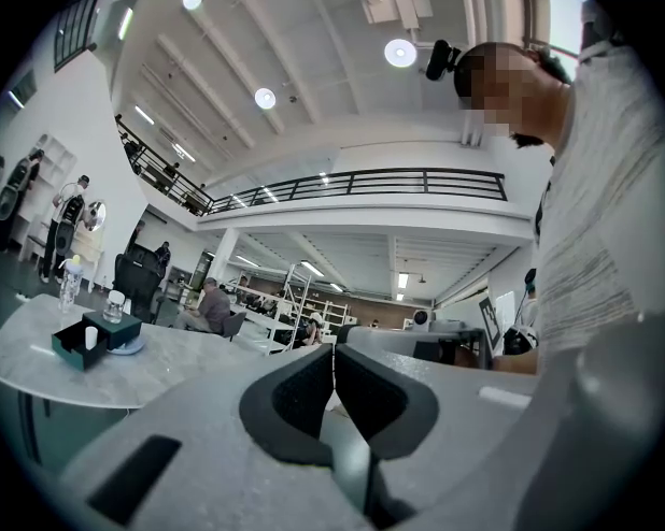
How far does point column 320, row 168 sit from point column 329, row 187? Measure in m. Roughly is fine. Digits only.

3.0

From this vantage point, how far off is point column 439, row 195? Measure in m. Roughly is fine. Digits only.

2.0

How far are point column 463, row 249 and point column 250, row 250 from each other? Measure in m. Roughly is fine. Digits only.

5.9

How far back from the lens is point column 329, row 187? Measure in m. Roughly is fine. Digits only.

3.2

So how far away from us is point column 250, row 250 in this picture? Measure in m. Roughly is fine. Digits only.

5.2

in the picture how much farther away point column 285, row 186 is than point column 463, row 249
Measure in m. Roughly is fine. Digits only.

1.2

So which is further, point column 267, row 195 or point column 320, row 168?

point column 320, row 168

